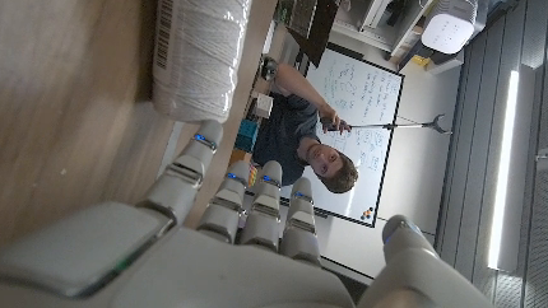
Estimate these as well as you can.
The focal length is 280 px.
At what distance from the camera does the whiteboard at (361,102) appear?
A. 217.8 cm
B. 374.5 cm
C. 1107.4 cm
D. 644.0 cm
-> A
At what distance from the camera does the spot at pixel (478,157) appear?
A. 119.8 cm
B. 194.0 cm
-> B
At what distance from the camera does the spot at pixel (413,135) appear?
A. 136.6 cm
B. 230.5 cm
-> B
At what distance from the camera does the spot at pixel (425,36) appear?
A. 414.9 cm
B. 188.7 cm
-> B
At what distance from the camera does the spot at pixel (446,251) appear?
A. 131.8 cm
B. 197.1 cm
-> B
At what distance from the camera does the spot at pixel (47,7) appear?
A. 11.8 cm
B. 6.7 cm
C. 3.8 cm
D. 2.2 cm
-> A
